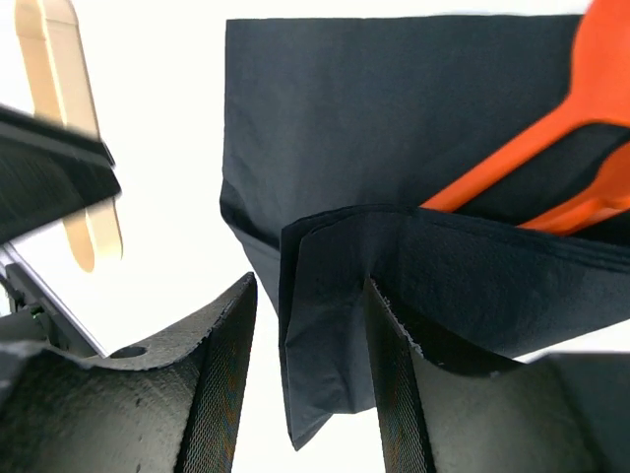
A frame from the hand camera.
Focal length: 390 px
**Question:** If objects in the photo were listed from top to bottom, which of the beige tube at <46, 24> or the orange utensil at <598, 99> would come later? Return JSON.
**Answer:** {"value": "the orange utensil"}

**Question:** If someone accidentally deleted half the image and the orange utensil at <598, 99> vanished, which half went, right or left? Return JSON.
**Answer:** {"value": "right"}

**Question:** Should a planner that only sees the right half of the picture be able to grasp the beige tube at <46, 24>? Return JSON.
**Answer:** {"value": "no"}

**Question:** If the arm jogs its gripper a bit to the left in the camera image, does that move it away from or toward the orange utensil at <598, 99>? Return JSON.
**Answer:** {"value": "away from"}

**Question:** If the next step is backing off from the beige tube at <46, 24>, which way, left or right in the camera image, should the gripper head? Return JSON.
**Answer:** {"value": "right"}

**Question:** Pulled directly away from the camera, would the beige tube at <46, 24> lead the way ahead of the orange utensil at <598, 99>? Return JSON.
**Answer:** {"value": "yes"}

